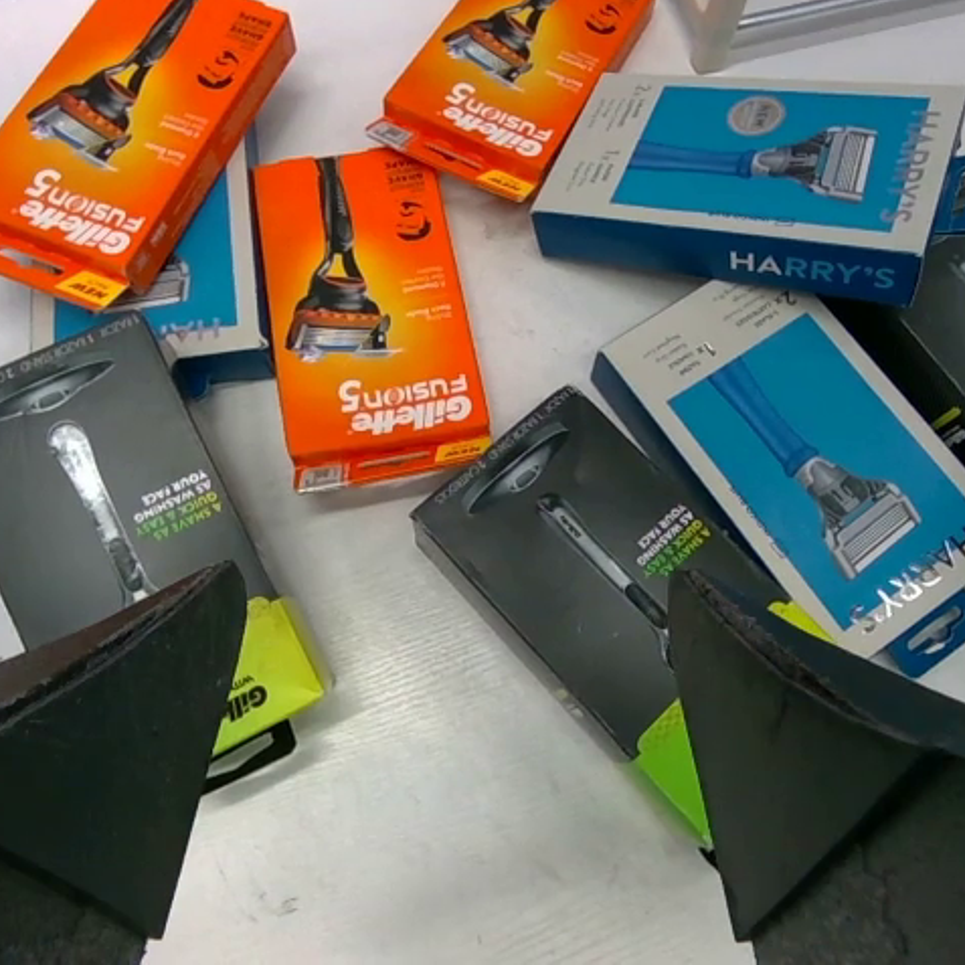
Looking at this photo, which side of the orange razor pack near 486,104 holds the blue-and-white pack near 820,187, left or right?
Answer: Right.
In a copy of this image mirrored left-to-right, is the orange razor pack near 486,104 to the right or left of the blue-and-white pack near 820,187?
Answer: Right.
